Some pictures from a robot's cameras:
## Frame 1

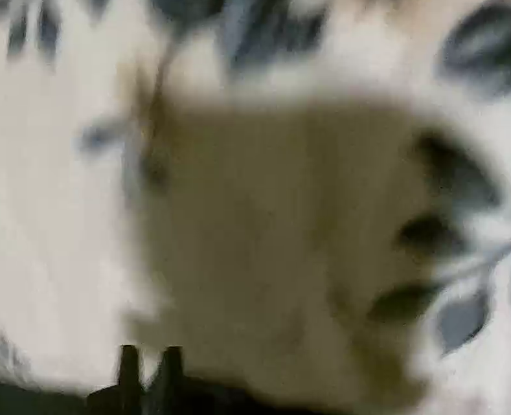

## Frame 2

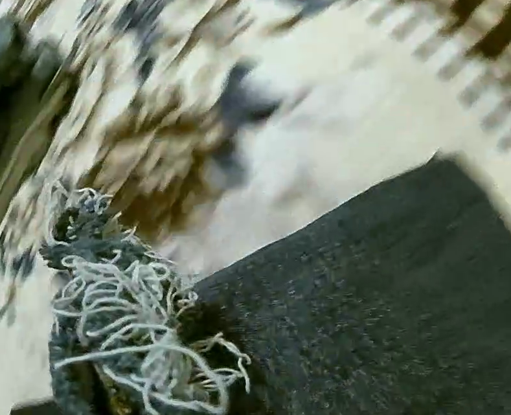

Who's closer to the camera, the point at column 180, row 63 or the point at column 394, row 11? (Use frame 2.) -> the point at column 394, row 11
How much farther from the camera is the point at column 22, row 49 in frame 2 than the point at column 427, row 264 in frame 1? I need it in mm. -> 287 mm
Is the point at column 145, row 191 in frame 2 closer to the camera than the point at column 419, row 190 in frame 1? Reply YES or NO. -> NO
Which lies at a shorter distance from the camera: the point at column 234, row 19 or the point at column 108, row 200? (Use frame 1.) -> the point at column 234, row 19
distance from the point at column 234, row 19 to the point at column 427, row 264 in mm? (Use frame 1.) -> 79 mm
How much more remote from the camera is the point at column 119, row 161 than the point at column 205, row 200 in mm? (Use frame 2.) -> 59 mm
